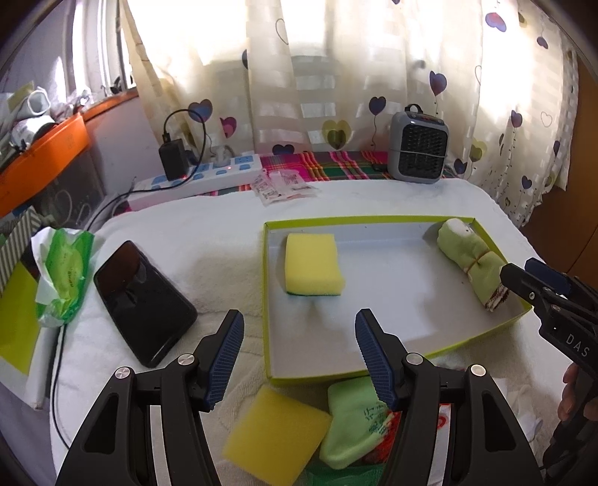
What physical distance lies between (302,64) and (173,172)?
0.306 m

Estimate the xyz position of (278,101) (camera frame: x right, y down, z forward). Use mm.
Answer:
(-36, -278, 352)

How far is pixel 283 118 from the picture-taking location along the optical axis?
1.257 feet

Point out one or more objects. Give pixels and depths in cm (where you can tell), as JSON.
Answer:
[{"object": "lime-edged tray", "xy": [266, 299], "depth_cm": 17.6}, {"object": "black phone", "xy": [144, 303], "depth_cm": 18.5}, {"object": "folded green cloth", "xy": [355, 422], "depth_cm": 11.3}, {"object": "yellow sponge", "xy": [313, 263], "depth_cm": 19.2}, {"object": "green tissue pack", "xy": [63, 276]}]

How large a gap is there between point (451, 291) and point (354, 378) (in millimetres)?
149

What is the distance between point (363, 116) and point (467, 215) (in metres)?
0.282

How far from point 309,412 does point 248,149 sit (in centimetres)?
46.1

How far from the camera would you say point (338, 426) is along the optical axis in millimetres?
111

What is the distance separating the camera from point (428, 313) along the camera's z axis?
0.188 metres

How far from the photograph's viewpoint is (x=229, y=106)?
36.0 centimetres

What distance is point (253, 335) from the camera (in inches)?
7.25

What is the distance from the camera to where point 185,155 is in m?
0.350

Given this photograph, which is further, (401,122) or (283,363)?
(401,122)

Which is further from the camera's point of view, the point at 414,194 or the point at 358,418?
the point at 414,194

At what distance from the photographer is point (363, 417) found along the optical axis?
0.116 m

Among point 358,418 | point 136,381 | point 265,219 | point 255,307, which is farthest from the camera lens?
point 265,219

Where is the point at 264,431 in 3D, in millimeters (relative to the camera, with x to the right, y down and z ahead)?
(-20, 106, 107)

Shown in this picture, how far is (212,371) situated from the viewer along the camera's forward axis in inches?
2.80
